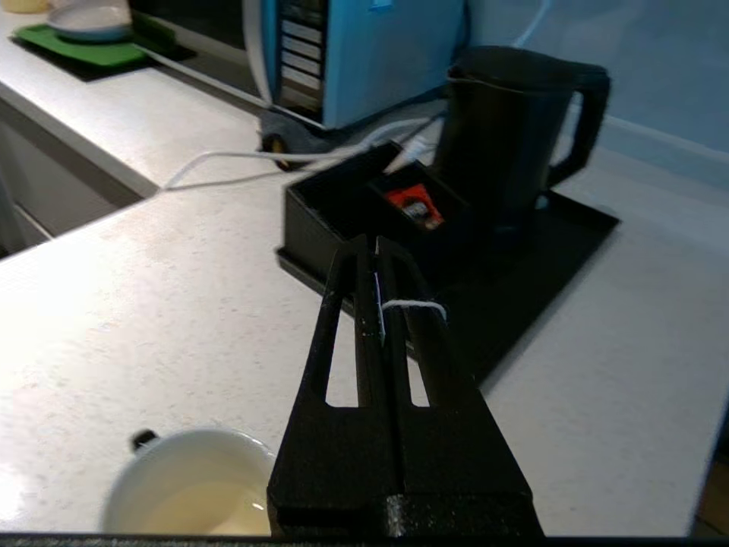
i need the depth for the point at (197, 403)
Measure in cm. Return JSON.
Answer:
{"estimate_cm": 37.7}
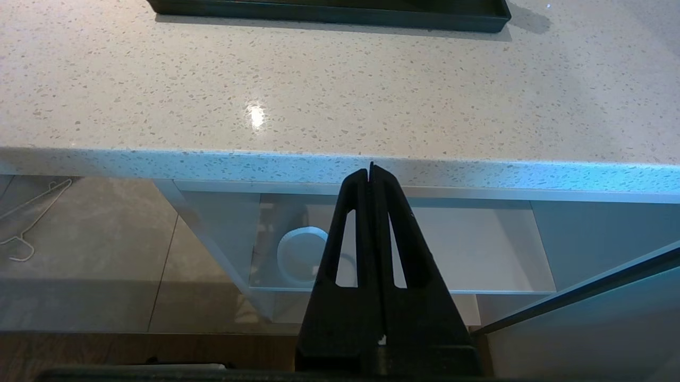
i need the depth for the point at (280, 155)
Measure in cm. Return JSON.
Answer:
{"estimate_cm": 24.9}
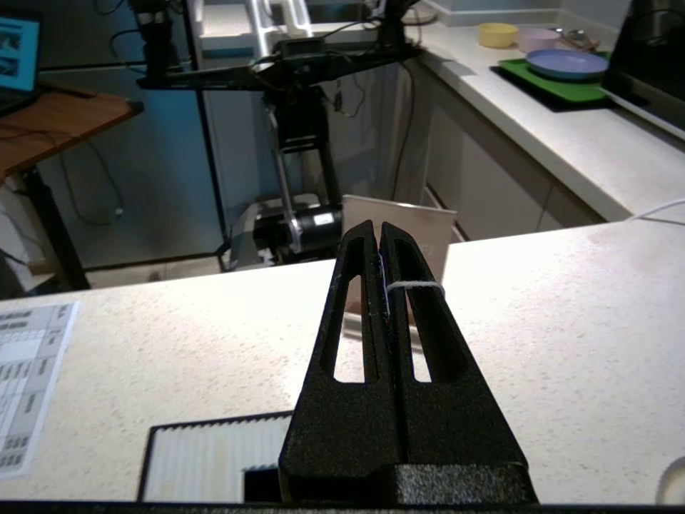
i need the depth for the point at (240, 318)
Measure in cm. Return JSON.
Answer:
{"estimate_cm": 52.2}
